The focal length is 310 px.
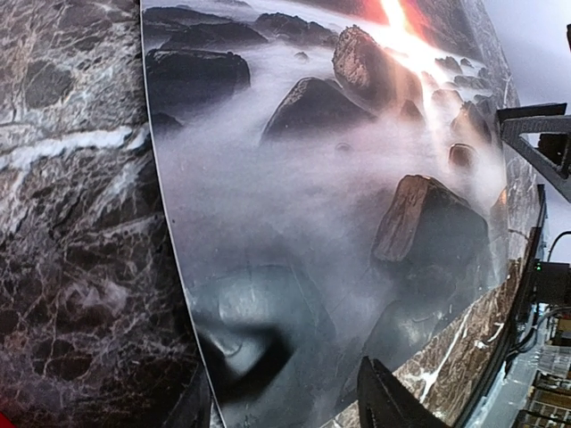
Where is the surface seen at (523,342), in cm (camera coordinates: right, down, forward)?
(37.8, 19.7, 33.7)

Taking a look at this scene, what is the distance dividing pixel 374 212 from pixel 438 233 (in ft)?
0.215

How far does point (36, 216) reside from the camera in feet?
0.224

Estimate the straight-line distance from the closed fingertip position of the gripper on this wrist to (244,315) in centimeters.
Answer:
2.6

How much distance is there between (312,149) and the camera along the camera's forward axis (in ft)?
0.390

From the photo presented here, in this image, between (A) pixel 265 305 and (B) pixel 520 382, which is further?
(B) pixel 520 382

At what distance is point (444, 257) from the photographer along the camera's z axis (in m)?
0.177

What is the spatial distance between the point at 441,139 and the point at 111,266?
0.192 meters

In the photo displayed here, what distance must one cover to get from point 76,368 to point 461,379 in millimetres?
293

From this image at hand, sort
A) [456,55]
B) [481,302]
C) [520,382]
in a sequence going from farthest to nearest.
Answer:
1. [520,382]
2. [481,302]
3. [456,55]

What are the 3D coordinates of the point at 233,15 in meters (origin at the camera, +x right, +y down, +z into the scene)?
(-0.017, -0.077, 0.100)

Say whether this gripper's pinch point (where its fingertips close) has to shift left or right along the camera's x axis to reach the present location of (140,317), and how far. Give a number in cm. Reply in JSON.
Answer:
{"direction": "left", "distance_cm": 4.5}

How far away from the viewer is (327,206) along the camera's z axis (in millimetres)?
123

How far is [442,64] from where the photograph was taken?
0.185 m

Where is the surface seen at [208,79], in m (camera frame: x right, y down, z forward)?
(-0.024, -0.046, 0.096)

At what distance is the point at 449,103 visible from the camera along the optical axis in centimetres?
18.6

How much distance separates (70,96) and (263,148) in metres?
0.068

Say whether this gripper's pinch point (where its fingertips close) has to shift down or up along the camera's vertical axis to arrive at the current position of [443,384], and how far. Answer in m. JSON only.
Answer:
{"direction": "down", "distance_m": 0.084}

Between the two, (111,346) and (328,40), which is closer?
(111,346)

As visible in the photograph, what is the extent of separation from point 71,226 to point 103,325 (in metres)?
0.031

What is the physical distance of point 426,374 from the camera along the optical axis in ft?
0.585

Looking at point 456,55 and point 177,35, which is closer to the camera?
point 177,35

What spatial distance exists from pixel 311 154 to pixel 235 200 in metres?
0.037

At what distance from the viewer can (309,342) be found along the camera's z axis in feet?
0.390

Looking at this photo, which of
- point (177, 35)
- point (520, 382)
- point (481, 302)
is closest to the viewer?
point (177, 35)

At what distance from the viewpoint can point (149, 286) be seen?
0.286ft

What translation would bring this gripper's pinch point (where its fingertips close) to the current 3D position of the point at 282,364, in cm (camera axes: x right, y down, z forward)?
(-0.1, 0.5, 2.0)
